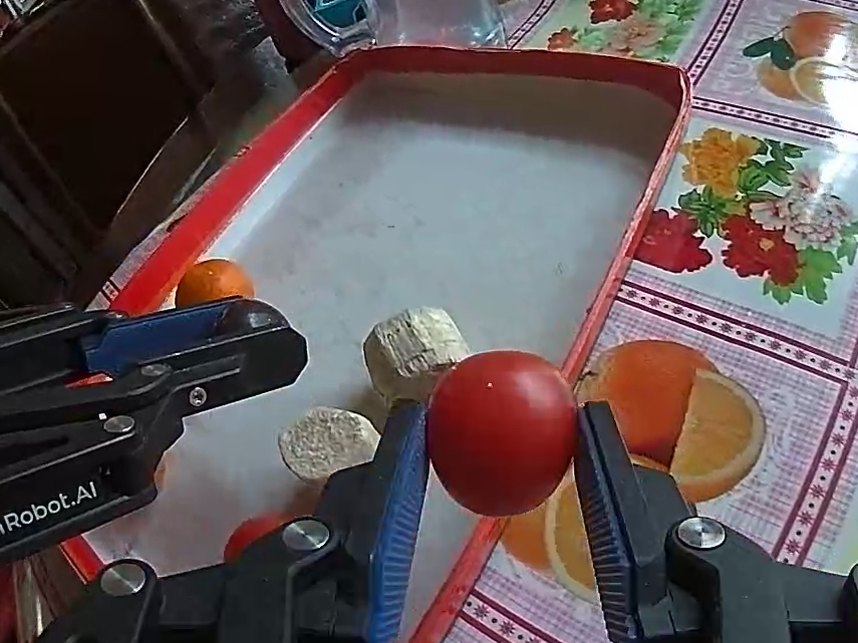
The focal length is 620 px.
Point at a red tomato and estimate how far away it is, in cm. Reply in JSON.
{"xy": [500, 429], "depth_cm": 11.1}
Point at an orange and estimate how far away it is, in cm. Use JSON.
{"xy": [210, 280], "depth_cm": 24.1}
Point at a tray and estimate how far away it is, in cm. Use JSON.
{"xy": [489, 186], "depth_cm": 28.2}
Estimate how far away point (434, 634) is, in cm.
13.6
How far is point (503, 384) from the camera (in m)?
0.116
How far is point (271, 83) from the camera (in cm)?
51.7
